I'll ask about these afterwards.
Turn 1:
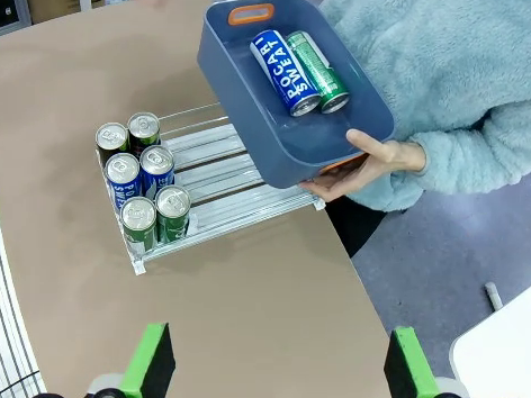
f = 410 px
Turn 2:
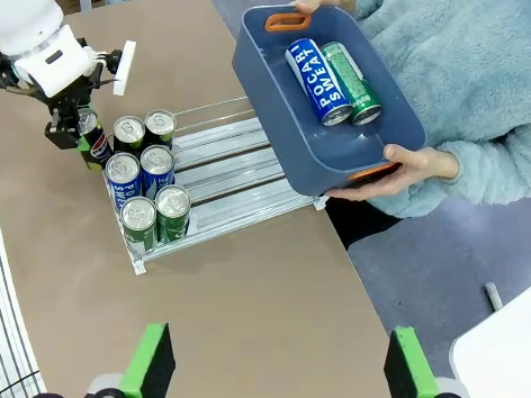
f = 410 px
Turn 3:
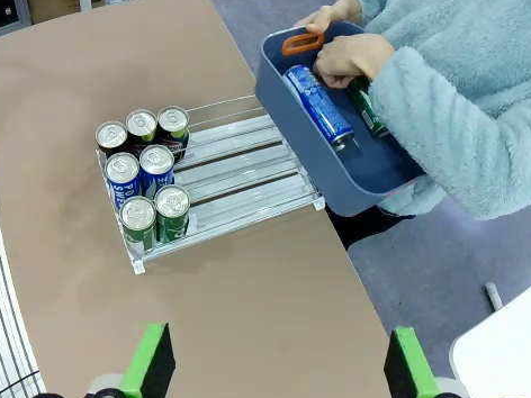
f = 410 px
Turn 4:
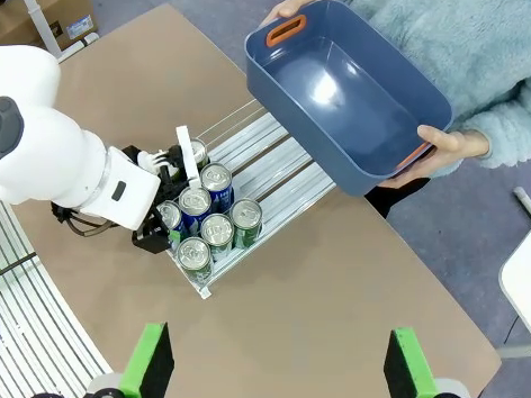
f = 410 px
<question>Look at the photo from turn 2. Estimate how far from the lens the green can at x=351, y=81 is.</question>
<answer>Approx. 579 mm</answer>
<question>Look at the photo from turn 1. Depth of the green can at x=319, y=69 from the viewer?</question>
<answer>Approx. 583 mm</answer>
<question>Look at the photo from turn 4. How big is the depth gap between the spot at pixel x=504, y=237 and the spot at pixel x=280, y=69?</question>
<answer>Approx. 1147 mm</answer>
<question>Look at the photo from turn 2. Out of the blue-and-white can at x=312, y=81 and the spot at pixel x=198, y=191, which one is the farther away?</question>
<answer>The spot at pixel x=198, y=191</answer>
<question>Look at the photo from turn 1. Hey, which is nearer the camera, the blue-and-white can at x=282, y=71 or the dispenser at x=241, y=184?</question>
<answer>The blue-and-white can</answer>
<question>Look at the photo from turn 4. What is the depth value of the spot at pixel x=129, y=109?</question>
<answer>Approx. 852 mm</answer>
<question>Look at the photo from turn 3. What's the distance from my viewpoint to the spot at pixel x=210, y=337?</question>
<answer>Approx. 639 mm</answer>
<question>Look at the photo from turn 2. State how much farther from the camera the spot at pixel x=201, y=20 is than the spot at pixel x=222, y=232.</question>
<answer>Approx. 221 mm</answer>
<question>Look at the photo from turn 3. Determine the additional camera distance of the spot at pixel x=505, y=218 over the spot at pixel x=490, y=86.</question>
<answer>Approx. 1591 mm</answer>
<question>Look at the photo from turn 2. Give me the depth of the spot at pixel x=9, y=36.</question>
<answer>Approx. 353 mm</answer>
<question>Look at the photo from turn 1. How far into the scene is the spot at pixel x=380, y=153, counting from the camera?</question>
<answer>Approx. 513 mm</answer>
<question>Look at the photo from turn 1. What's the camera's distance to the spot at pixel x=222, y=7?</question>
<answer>Approx. 549 mm</answer>
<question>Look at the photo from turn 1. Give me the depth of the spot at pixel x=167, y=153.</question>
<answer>Approx. 609 mm</answer>
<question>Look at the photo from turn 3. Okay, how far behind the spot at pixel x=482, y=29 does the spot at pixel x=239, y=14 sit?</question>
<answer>Approx. 1675 mm</answer>
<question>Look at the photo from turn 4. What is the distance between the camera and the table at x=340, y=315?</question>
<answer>Approx. 722 mm</answer>
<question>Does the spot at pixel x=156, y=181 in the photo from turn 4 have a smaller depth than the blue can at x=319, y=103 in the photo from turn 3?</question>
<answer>Yes</answer>
